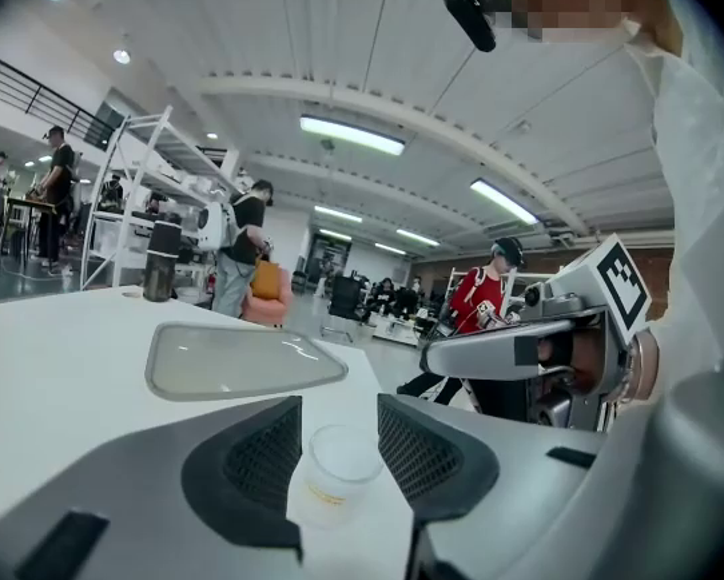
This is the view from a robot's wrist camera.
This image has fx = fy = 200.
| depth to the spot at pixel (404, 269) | 552.6 cm. |
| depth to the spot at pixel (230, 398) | 22.2 cm. |
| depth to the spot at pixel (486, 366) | 12.0 cm. |
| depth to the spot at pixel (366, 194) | 424.0 cm. |
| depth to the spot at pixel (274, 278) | 241.9 cm. |
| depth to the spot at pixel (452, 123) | 180.1 cm. |
